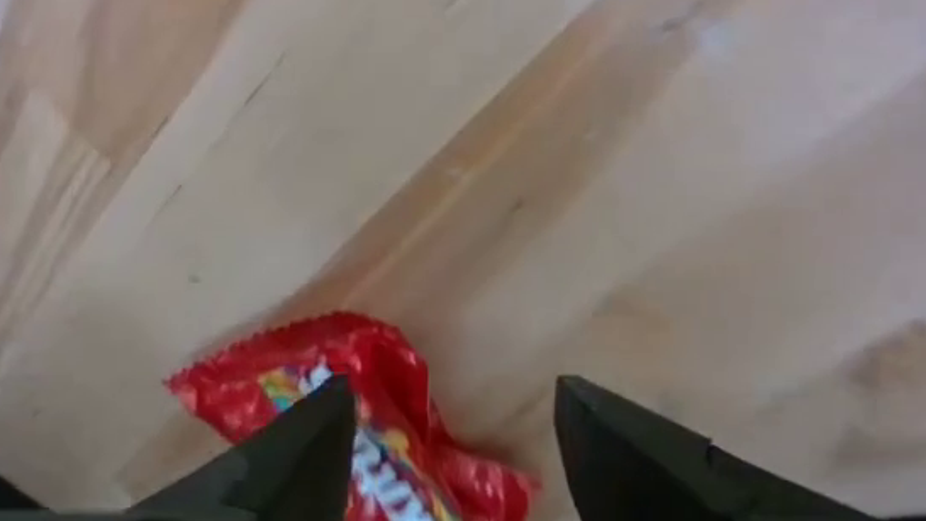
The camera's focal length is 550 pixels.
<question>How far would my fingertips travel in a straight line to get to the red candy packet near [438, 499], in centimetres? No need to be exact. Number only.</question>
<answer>3</answer>
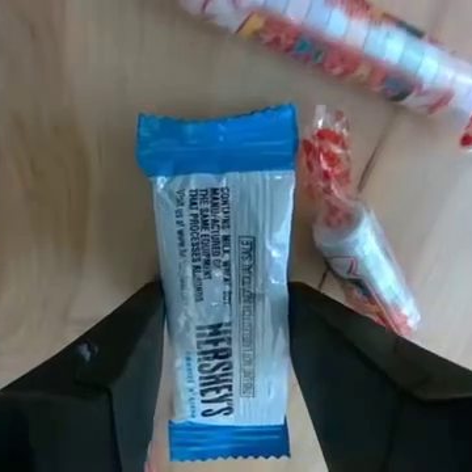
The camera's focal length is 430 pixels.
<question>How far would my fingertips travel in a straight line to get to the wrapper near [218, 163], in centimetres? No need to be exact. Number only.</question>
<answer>4</answer>
